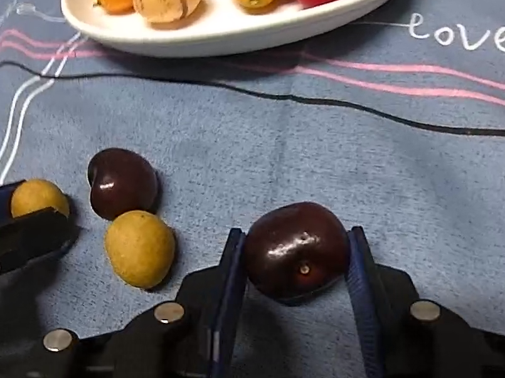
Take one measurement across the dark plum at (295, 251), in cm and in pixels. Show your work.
Actual size ≈ 2.9 cm
Edge pixels: (273, 210), (318, 294)
Size in pixels = √((318 - 273)² + (294 - 210)²) = 95 px
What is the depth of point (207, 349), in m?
0.07
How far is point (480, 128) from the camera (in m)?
0.16
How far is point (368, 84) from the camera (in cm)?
17.9
